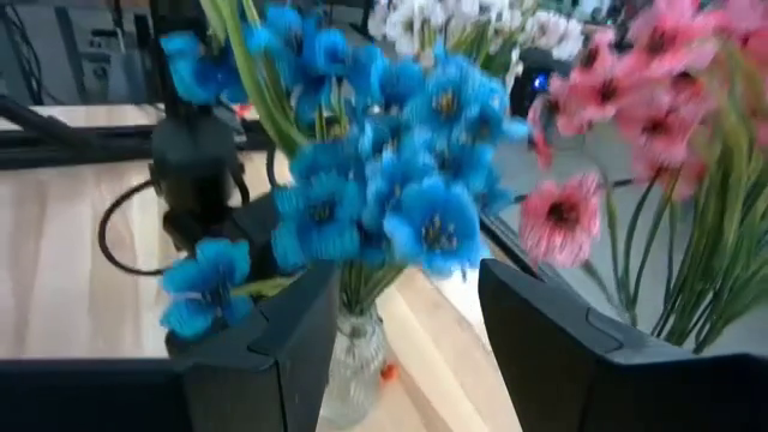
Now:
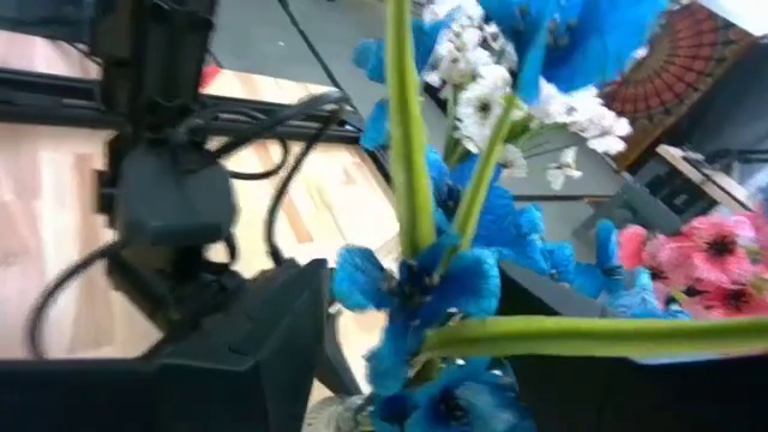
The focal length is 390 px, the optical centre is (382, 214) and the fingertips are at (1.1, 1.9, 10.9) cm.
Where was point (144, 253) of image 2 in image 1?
[182, 201]
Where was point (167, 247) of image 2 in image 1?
[188, 182]
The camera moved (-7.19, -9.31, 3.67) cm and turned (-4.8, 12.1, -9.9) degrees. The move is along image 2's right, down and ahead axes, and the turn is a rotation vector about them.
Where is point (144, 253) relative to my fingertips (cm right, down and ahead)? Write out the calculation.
In image 1: (182, 201)
Lens distortion: small
Corrected for the turn = (182, 201) rotated by (4.8, -12.1, 9.9) degrees = (70, 116)
Parallax in y = 116 - 253 = -137 px
Pixels from centre = 116 - 214 = -98 px
Depth = (focal length * move down - pixels from centre * move ahead) / parallax = (390 * (-9.31) - (-98) * 3.67) / (-137) = (-3630.9 - (-359.66)) / (-137) = -3271.24 / (-137) = 23.9 cm
Right of the camera: about -14.7 cm
Down from the camera: about 2.5 cm
From the fingertips = (right, down, depth) - fingertips = (-14.7, 2.5, 23.9) - (1.1, 1.9, 10.9) = (-15.8, 0.6, 13.0) cm
If I closed now, would that point be between the fingertips? no
